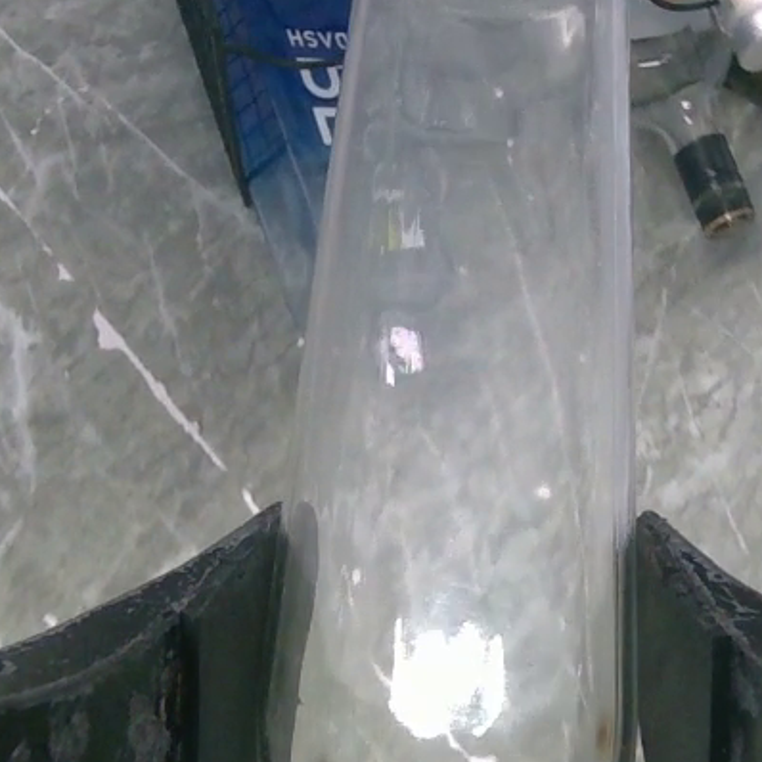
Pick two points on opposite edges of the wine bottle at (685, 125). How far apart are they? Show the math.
True size ≈ 10.9 cm
Opposite edges: (668, 34), (707, 235)
Size in pixels = √((707 − 668)² + (235 − 34)²) = 205 px
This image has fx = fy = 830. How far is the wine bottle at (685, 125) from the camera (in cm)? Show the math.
Depth = focal length × true size / size in pixels = 830 × 10.9 / 205 = 44.1 cm
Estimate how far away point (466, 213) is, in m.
0.152
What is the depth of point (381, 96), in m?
0.159
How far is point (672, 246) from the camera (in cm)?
48.9
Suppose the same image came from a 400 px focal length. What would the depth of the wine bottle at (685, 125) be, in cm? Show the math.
Depth = focal length × true size / size in pixels = 400 × 10.9 / 205 = 21.3 cm
